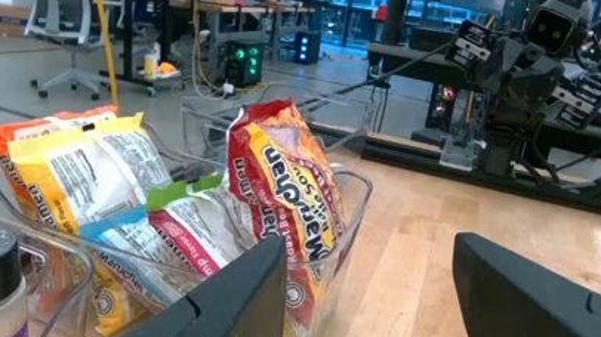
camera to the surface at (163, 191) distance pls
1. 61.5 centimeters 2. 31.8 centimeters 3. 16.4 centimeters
2
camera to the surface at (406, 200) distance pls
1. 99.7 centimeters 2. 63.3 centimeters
2
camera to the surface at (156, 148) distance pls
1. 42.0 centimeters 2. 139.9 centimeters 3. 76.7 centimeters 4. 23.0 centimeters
1
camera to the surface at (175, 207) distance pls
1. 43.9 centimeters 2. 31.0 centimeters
2
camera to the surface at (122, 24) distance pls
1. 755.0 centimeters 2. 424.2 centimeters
2
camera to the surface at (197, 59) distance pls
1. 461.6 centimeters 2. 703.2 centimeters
1
